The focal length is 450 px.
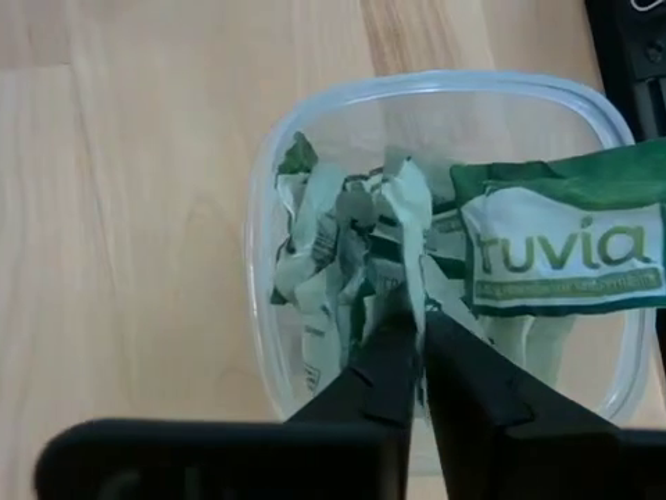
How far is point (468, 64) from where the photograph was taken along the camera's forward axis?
0.537 feet

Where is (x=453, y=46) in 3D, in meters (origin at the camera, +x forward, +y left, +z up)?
(0.163, -0.044, 0.075)

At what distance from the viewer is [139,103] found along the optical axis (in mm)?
144

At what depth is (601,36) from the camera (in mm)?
173

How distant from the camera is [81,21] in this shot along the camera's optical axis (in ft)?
0.469

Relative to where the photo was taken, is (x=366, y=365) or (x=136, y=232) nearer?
(x=366, y=365)

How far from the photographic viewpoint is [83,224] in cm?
13.8

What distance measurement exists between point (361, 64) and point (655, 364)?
0.531ft

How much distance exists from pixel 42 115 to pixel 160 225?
0.153ft

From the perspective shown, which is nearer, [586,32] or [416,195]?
[416,195]

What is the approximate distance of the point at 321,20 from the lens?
0.156 meters

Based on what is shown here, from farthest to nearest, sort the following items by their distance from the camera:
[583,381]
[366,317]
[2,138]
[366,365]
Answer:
[583,381]
[2,138]
[366,317]
[366,365]

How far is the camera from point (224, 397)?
13.9 centimetres

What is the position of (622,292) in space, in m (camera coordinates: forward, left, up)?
(0.097, -0.066, -0.010)

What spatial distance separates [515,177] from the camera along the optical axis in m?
0.103

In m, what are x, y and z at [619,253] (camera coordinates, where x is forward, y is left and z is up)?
(0.098, -0.065, -0.001)

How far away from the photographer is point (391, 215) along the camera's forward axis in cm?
10.1

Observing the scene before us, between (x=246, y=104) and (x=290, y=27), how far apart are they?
32mm

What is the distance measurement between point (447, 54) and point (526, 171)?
0.265ft

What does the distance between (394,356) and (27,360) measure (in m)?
0.112

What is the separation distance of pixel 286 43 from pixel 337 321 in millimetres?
100

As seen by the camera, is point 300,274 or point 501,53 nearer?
point 300,274

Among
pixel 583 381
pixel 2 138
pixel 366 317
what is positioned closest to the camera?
pixel 366 317
